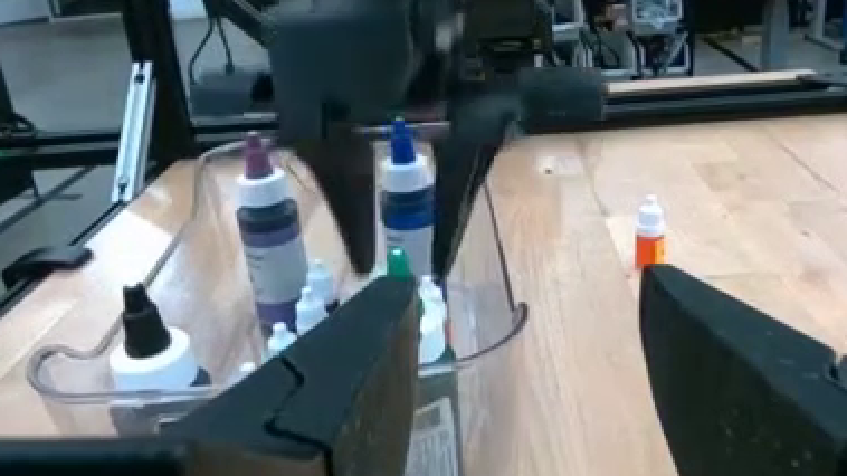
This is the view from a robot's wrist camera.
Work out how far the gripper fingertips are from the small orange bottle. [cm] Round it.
The gap is 38 cm.
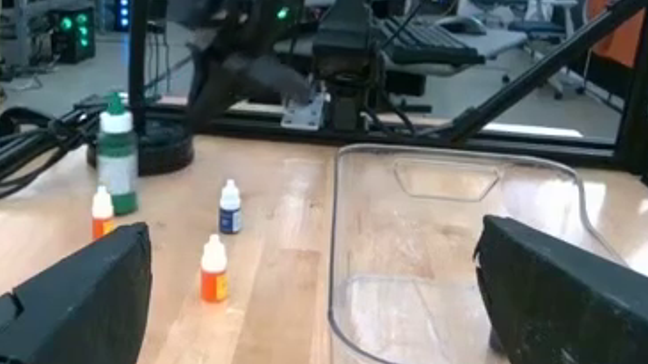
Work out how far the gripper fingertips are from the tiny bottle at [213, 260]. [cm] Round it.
The gap is 33 cm.
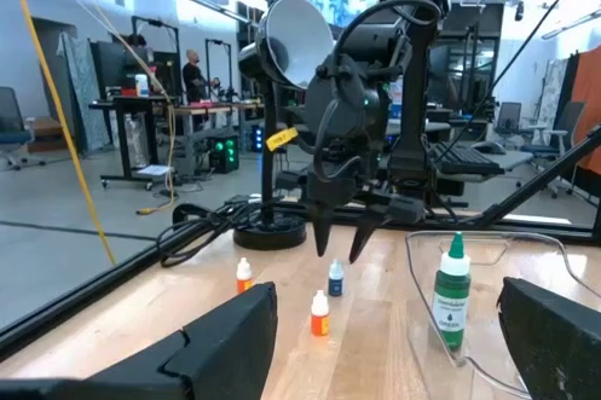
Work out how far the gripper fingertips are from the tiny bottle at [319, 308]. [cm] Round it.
The gap is 33 cm.
